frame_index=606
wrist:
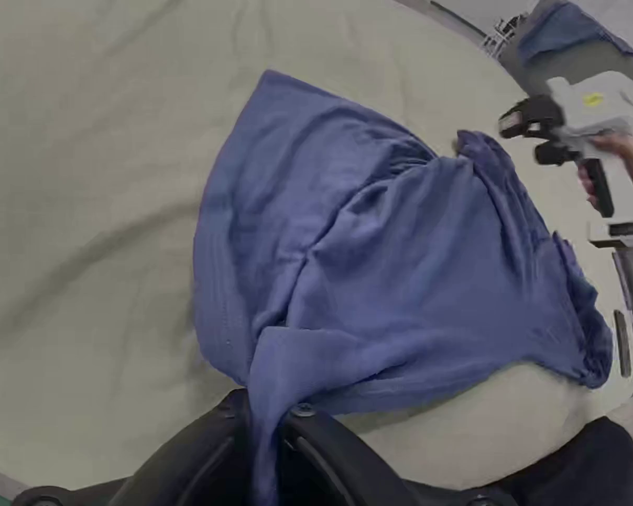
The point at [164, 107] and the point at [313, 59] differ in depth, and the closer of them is the point at [164, 107].
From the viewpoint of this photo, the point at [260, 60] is 33.3 centimetres away.
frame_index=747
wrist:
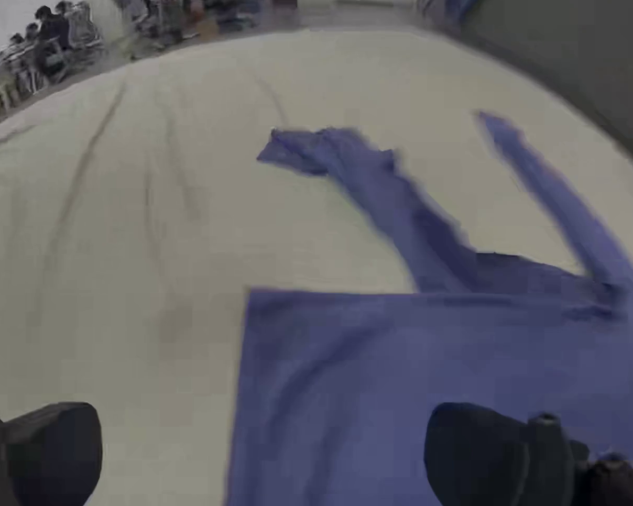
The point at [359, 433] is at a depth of 17.1 centimetres.
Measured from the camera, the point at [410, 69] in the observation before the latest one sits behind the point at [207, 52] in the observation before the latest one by 18.0 centimetres.
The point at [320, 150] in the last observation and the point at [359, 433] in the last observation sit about 28.8 centimetres from each other.
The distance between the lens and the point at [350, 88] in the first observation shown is 37.0 centimetres.
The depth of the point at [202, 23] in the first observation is 34.2 centimetres.
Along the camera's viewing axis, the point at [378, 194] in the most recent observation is 29.6 centimetres out.
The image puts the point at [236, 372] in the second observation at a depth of 19.0 centimetres.
